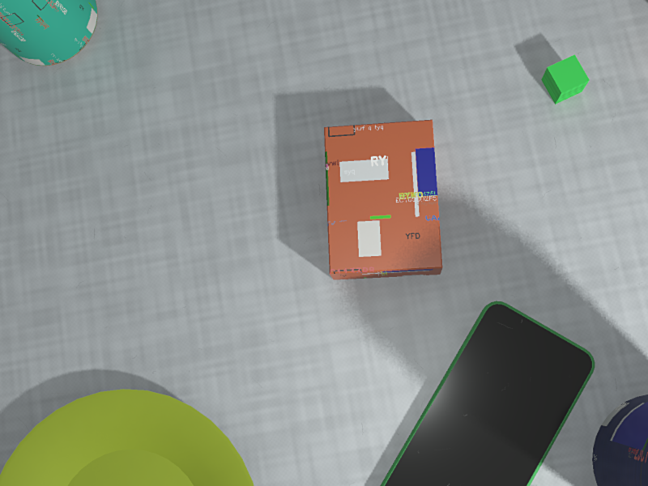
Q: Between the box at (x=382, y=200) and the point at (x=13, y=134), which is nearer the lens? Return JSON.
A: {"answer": "box at (x=382, y=200)"}
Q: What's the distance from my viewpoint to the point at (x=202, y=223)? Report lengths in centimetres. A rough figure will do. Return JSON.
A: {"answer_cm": 49}
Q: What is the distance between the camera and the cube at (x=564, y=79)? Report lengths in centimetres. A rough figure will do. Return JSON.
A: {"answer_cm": 46}
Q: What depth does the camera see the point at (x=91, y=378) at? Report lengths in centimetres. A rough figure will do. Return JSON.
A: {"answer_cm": 48}
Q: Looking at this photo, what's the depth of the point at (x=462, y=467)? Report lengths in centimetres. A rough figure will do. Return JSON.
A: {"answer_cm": 44}
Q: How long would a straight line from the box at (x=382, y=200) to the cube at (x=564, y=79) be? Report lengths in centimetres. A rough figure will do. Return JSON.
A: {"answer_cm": 14}
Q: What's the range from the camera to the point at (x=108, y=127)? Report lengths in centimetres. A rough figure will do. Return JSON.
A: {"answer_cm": 51}
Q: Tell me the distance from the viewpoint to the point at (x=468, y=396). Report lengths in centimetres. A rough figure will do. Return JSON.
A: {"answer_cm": 44}
